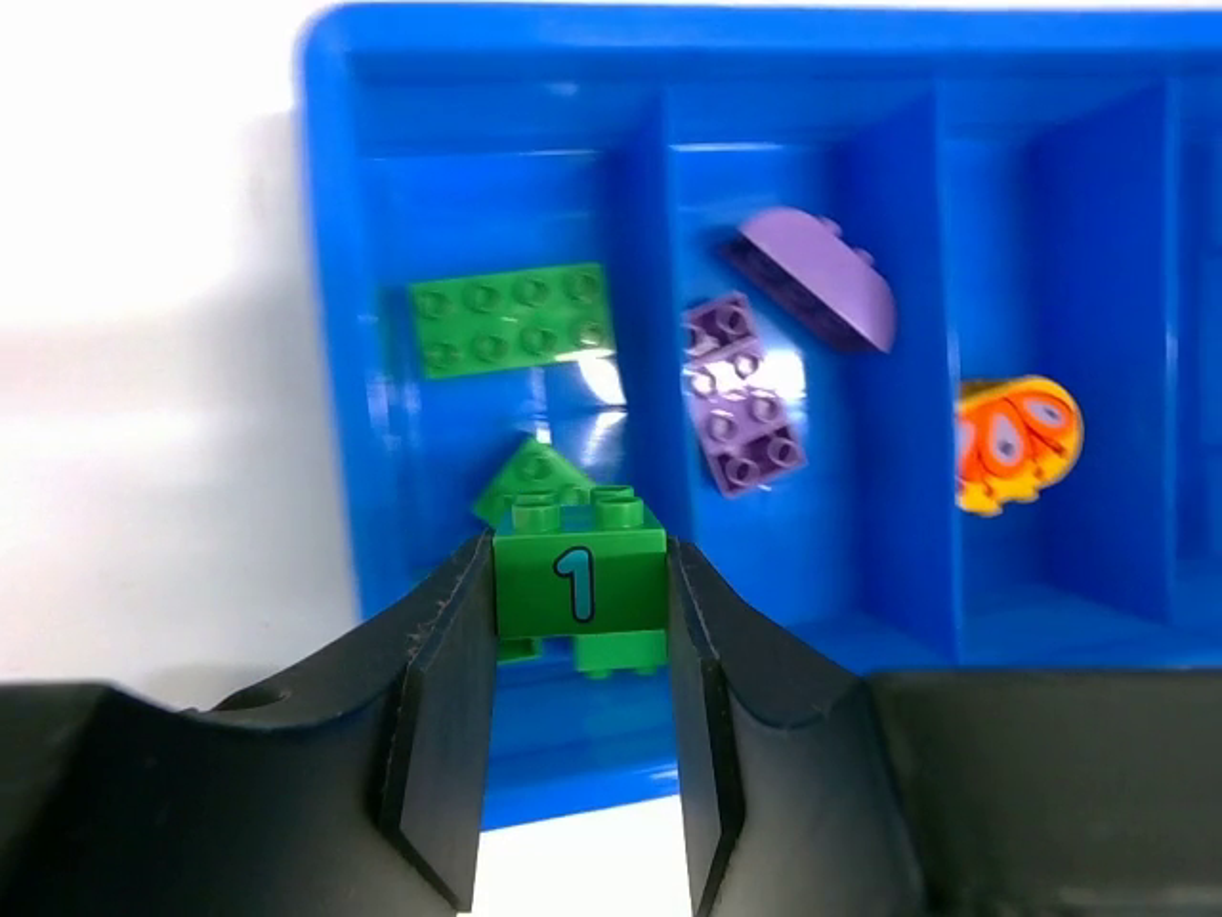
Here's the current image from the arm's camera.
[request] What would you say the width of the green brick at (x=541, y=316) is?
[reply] 3.1 centimetres
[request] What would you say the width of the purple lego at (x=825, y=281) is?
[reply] 3.0 centimetres
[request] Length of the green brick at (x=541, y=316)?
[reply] 6.2 centimetres
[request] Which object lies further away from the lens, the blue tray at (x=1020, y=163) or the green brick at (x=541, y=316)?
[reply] the blue tray
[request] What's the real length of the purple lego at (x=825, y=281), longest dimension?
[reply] 6.2 centimetres
